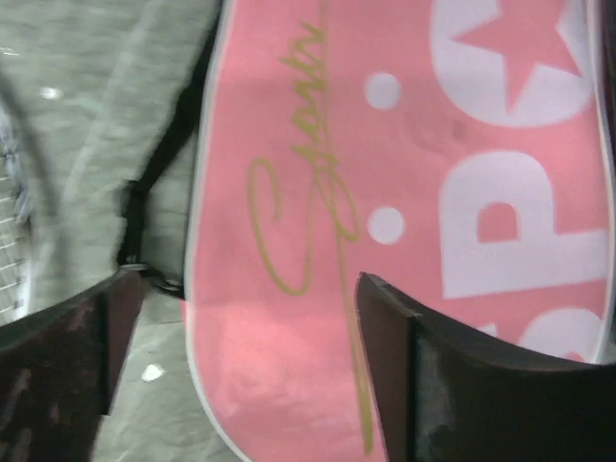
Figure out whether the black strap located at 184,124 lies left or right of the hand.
Left
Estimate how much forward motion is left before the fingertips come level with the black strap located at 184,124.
~10.6 cm
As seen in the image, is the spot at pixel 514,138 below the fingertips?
No
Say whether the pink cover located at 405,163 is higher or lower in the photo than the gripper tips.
Higher
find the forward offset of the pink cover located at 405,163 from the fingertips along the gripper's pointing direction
~8.0 cm
